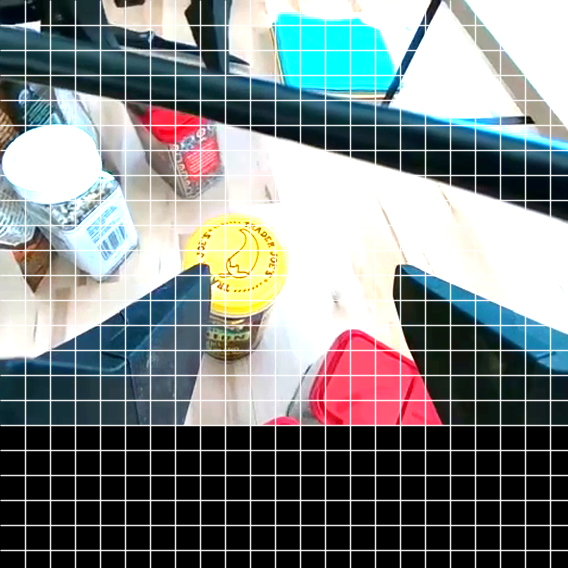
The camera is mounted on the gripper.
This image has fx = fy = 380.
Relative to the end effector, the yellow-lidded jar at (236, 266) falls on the left.
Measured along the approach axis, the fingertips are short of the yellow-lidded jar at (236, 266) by 58 mm.
